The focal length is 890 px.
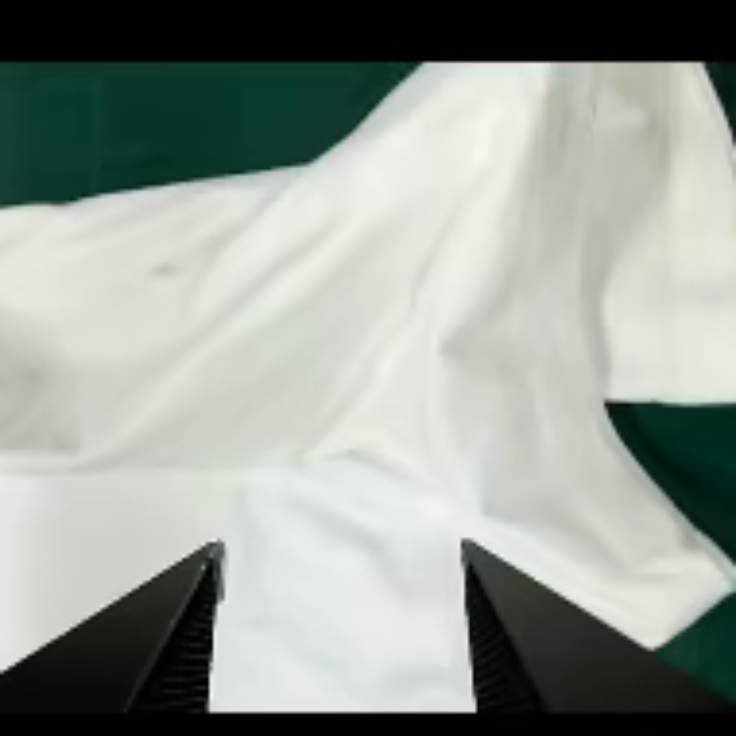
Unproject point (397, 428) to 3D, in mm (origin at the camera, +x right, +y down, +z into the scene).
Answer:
(11, 23, 347)

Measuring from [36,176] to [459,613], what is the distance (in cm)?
27.1

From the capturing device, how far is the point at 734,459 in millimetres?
302

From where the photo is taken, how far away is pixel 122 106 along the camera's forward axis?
390 millimetres

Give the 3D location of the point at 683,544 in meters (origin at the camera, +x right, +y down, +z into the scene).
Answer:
(0.107, 0.060, 0.308)

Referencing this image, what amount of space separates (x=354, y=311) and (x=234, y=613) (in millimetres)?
143

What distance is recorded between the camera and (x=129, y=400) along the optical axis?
0.391 meters

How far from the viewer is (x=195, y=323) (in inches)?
14.73

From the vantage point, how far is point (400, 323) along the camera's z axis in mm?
344

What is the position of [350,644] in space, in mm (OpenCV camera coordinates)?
(-7, 114, 358)

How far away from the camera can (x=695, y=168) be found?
0.301 metres

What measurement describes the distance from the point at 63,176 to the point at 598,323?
0.243 metres

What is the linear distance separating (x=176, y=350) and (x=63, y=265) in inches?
2.79

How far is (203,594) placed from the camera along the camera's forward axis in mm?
144

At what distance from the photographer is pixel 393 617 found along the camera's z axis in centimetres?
35.0

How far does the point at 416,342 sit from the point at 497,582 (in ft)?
0.653

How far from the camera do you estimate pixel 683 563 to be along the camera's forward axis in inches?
12.12

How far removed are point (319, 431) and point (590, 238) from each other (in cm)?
12.6
